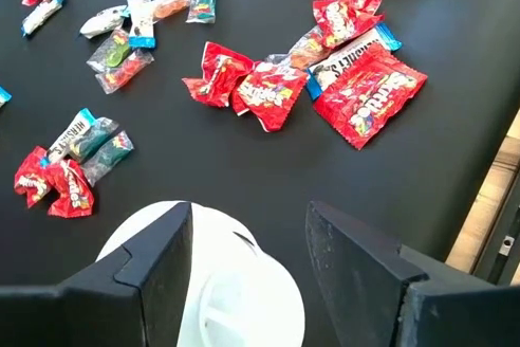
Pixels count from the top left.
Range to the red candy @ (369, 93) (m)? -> roughly 0.309 metres
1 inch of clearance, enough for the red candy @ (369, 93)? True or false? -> false
